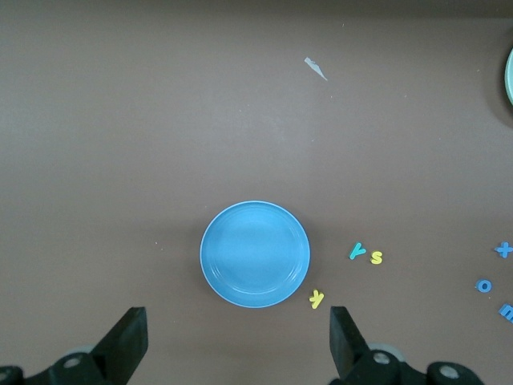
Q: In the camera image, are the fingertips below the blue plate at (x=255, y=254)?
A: yes
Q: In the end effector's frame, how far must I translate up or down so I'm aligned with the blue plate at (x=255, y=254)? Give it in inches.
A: down: 3
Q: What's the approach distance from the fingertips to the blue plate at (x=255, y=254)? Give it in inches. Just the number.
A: 16
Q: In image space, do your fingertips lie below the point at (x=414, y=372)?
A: no
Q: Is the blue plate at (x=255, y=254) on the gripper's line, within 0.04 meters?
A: no
